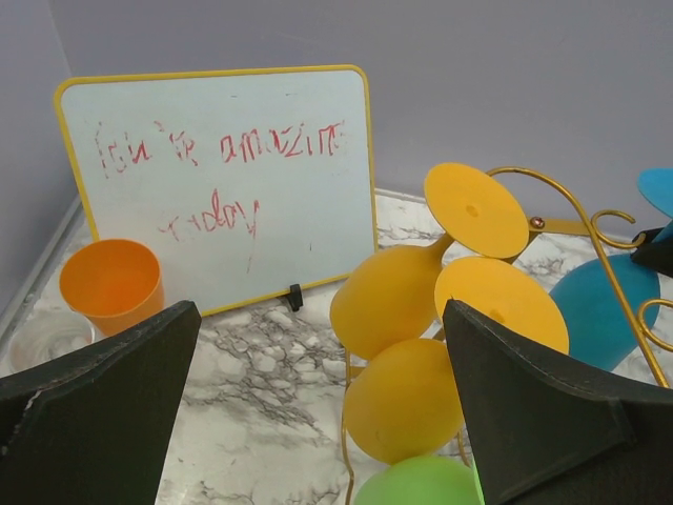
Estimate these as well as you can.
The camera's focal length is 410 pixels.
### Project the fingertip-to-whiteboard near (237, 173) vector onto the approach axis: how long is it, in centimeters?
30.8

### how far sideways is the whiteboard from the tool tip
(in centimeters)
11.4 to the left

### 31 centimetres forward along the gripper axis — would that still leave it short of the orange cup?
no

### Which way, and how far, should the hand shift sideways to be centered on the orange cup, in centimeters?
22.5 to the left

